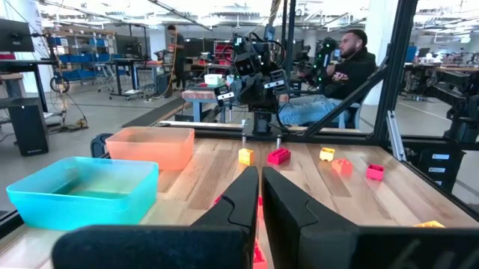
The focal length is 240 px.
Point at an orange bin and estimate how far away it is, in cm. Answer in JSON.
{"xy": [162, 145], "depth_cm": 53.5}
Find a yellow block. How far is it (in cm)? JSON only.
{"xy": [247, 153], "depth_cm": 59.3}
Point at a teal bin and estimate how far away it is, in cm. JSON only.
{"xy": [85, 191], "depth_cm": 46.3}
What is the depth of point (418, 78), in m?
4.450
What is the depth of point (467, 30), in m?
4.039
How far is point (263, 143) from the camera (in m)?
0.748
